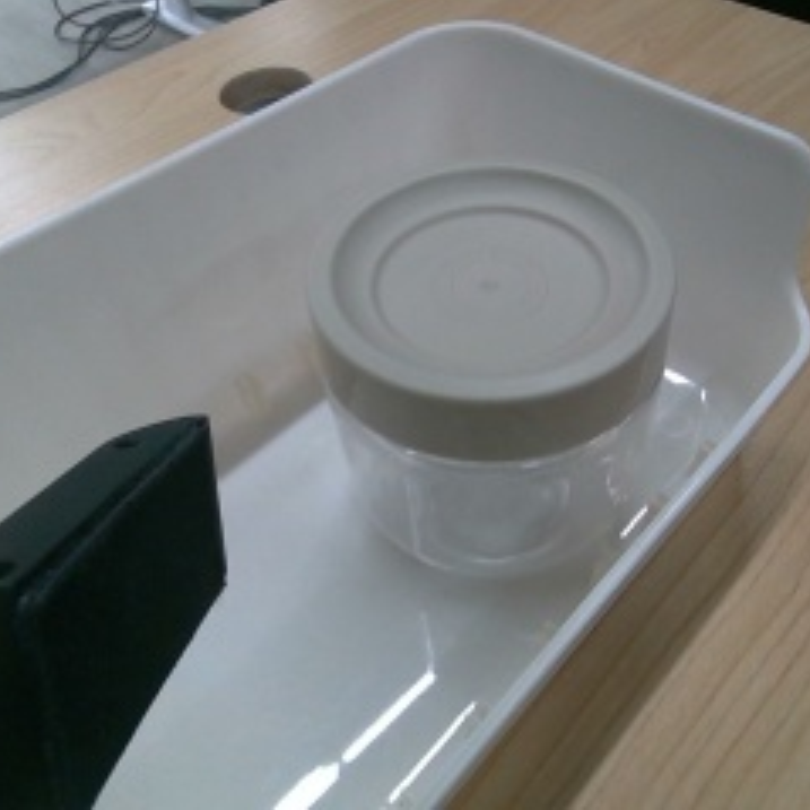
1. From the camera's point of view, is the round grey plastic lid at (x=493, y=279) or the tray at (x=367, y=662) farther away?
tray
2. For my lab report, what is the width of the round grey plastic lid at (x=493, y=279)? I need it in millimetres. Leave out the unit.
71
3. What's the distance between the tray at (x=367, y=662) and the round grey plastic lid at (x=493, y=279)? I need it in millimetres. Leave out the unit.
107
